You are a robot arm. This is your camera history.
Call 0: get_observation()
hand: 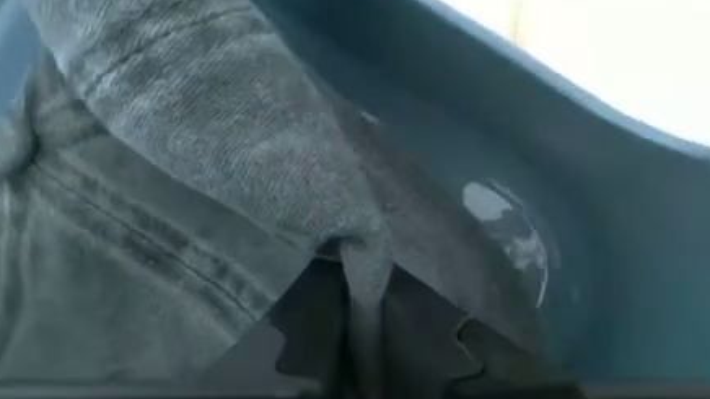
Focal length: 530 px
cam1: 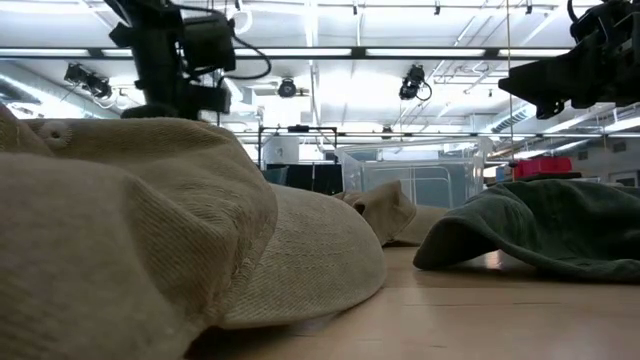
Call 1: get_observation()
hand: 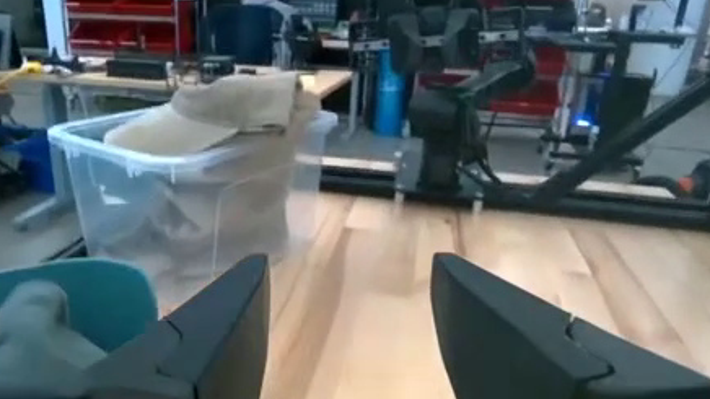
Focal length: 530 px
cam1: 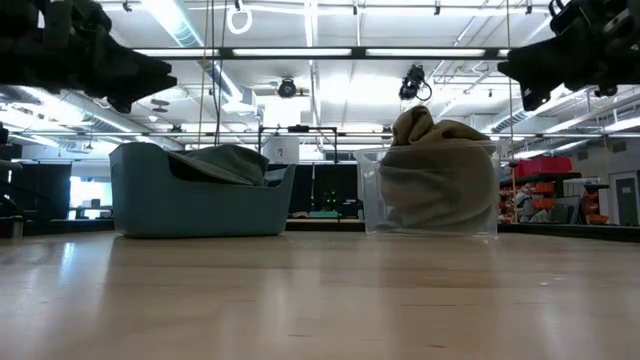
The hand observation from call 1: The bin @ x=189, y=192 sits 0.413 m from the camera.
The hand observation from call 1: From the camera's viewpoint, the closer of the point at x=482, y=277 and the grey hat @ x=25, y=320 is the point at x=482, y=277.
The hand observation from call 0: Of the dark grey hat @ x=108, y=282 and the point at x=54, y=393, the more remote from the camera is the dark grey hat @ x=108, y=282.
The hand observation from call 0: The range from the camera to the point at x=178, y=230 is 0.133 m.
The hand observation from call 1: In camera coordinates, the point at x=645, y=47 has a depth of 4.376 m.
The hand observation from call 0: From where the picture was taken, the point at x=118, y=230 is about 0.139 m away.
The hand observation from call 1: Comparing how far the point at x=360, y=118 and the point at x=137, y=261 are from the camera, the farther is the point at x=360, y=118.
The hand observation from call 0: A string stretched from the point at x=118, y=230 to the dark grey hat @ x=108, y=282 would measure 0.015 m.
